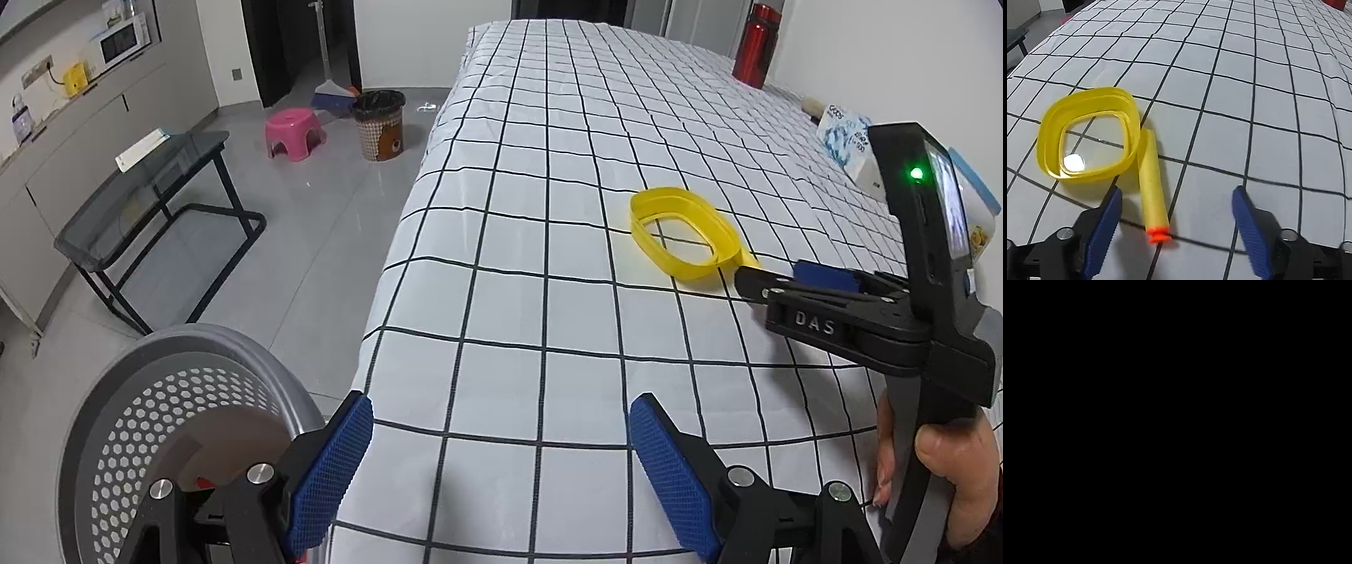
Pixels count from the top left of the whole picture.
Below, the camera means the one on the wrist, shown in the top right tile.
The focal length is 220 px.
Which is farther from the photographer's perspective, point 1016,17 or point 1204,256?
point 1016,17

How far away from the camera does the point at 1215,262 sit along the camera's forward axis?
4.10 inches

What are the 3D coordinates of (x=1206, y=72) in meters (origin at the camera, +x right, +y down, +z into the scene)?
(0.024, -0.062, 0.195)

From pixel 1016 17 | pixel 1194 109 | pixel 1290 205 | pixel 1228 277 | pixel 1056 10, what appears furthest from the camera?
pixel 1056 10

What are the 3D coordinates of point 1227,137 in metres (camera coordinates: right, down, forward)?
(0.034, -0.001, 0.152)

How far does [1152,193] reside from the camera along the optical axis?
0.116 metres

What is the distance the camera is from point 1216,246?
110mm

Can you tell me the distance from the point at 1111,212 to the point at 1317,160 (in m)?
0.141

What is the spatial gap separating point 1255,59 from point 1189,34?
8.4cm

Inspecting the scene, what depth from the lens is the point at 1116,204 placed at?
0.345 feet

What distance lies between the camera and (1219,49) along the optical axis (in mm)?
219

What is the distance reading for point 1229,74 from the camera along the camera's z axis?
19.3 cm

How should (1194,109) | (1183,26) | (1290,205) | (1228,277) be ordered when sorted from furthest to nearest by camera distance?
1. (1183,26)
2. (1194,109)
3. (1290,205)
4. (1228,277)

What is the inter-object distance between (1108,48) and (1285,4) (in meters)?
0.349

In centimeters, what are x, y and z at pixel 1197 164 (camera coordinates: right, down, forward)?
(1.1, 1.5, 13.9)

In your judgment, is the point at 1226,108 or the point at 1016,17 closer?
the point at 1226,108

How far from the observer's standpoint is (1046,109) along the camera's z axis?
6.63 inches

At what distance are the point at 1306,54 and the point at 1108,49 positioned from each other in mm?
232

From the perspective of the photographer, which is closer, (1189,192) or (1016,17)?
(1189,192)

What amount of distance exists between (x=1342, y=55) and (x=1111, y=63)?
305mm

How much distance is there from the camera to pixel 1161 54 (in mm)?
212

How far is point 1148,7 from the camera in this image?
29.3 cm

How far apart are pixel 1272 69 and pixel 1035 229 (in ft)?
0.789
